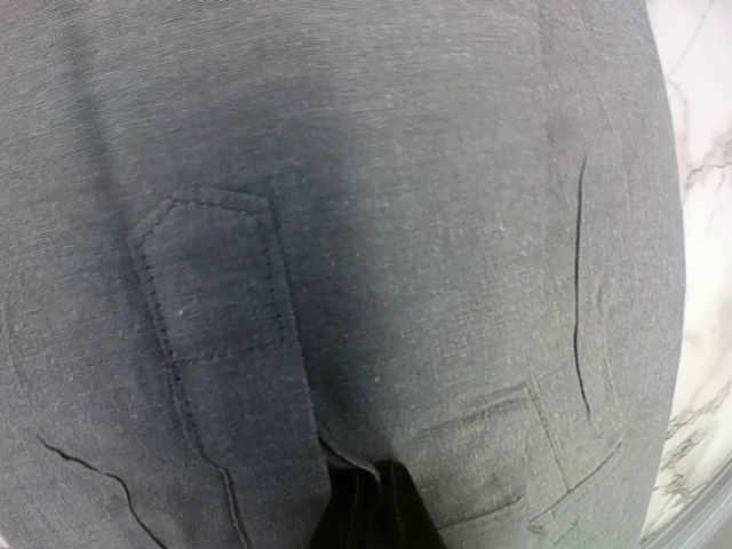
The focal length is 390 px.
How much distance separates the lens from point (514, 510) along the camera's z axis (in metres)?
0.109

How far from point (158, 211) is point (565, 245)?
0.108 metres

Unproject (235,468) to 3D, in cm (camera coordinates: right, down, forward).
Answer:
(-3.5, 4.8, 8.7)

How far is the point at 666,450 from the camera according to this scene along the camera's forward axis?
13.5 centimetres

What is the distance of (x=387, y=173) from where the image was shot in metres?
0.086

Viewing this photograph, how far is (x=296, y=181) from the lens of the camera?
0.082 meters

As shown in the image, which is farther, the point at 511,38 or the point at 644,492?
the point at 644,492

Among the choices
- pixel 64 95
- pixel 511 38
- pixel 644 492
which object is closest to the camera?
pixel 64 95

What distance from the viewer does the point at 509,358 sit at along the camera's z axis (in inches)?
3.96

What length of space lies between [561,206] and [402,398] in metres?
0.070

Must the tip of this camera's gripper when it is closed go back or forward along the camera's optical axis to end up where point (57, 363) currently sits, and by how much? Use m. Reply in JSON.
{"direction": "back", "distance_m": 0.020}

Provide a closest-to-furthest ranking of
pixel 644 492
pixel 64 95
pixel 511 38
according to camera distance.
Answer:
pixel 64 95 → pixel 511 38 → pixel 644 492

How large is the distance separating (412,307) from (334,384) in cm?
2.6

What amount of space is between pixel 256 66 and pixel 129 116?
0.032 m

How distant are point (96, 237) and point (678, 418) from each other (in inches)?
8.94

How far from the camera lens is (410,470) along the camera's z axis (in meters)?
0.095

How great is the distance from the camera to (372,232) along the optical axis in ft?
0.284

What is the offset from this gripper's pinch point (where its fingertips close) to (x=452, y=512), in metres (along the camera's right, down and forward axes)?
(0.023, 0.015, 0.006)

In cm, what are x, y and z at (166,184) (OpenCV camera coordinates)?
(-4.6, -2.2, 7.6)

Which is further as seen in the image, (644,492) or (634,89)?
(644,492)

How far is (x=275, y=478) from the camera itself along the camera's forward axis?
0.089 metres

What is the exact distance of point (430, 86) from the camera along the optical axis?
0.086 metres

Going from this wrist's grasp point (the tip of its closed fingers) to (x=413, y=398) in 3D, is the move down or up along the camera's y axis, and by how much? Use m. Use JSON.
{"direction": "up", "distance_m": 0.024}

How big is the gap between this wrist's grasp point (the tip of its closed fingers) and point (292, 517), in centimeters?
2.6

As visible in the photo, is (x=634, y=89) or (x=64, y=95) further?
(x=634, y=89)

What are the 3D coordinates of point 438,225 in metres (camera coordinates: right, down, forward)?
(0.016, -0.013, 0.090)
